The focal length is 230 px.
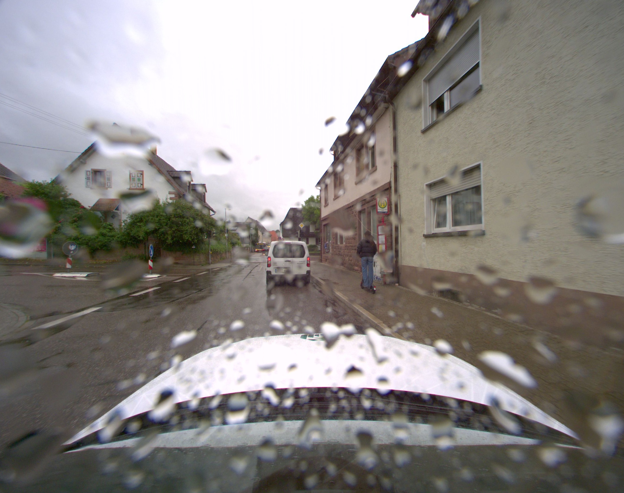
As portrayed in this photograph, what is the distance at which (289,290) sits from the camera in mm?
8819

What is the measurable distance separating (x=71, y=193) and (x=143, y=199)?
5.32 m

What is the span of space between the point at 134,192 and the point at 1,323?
1835cm

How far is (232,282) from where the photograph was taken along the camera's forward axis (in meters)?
10.2

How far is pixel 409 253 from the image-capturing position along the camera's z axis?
7.32 metres

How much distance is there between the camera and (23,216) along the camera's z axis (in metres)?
16.5

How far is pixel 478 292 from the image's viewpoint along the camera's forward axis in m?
4.83

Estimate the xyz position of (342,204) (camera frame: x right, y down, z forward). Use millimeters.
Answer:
(1560, -2395, 14140)

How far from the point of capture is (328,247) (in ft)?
60.9

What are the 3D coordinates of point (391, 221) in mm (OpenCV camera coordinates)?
(2684, -830, 8308)

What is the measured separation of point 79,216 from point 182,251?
25.9 feet

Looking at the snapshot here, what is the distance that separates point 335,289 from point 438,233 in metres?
3.57

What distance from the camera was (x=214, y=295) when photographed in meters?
7.42

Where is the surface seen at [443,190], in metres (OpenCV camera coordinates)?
(3.27, -1.38, 6.02)

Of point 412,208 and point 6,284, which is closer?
point 412,208

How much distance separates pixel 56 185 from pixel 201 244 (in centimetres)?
1210

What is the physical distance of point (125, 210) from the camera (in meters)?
19.7

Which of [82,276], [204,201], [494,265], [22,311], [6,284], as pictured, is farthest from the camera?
[204,201]

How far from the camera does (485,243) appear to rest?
4.68 meters

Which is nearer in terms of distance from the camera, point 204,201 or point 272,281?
point 272,281

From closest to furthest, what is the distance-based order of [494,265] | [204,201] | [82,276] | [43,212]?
[494,265], [82,276], [43,212], [204,201]

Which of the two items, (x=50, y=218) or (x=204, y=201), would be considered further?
(x=204, y=201)

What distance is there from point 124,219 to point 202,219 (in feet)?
16.4
